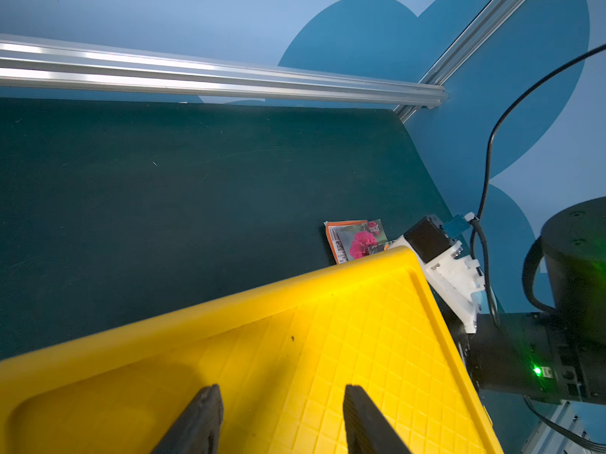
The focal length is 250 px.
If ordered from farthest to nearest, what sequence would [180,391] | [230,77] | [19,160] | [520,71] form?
[520,71], [230,77], [19,160], [180,391]

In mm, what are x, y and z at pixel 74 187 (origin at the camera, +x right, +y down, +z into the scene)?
(-263, -42, 274)

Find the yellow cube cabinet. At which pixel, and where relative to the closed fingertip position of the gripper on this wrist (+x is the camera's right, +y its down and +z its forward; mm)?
(279,314), offset (-5, -12, 37)

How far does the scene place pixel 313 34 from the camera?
0.425 metres

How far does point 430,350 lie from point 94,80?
1.370ft

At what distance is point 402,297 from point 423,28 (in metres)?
0.547

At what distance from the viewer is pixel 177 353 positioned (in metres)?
0.101

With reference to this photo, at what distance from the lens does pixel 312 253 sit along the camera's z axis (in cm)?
39.1

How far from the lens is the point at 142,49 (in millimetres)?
331

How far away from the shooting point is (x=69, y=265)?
0.812 ft

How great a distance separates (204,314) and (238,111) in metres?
0.404

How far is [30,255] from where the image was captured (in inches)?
9.28

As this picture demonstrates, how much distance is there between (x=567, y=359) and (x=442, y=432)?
0.402ft

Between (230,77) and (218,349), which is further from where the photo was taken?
(230,77)

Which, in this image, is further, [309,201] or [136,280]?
[309,201]

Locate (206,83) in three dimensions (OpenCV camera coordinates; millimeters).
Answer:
(-139, -191, 361)

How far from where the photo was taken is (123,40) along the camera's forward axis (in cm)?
31.3

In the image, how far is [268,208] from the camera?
382 millimetres
